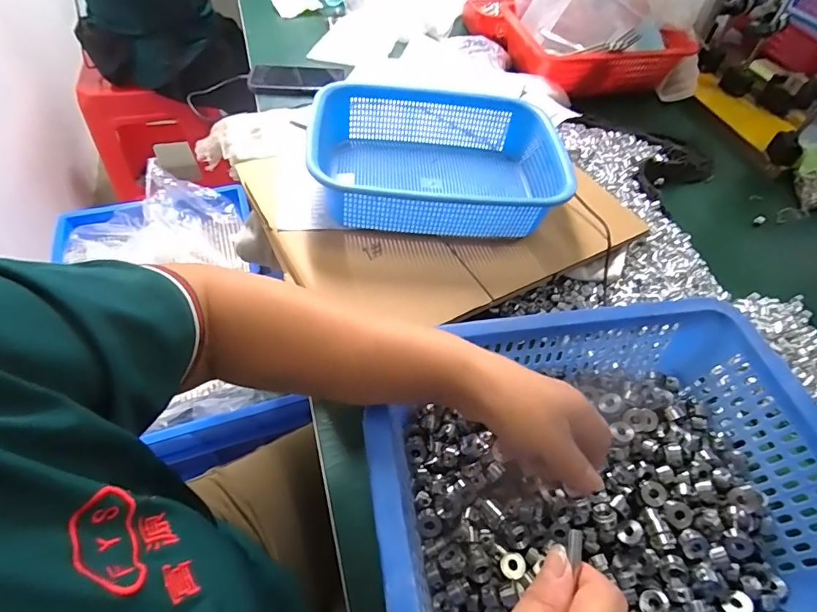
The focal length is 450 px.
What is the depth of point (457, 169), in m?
0.486
